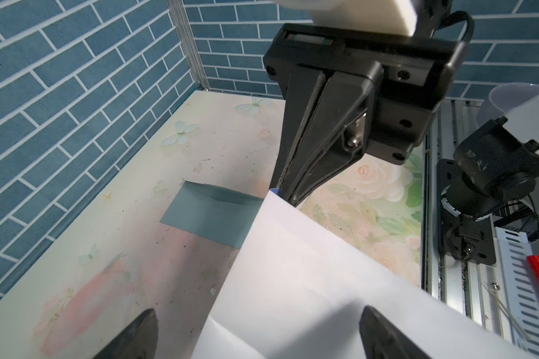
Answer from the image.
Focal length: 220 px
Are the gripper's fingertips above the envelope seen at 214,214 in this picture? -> No
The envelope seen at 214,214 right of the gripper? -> No
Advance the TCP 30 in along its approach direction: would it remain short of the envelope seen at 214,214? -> No
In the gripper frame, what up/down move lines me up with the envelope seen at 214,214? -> 6.5 in down
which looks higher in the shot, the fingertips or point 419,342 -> The fingertips
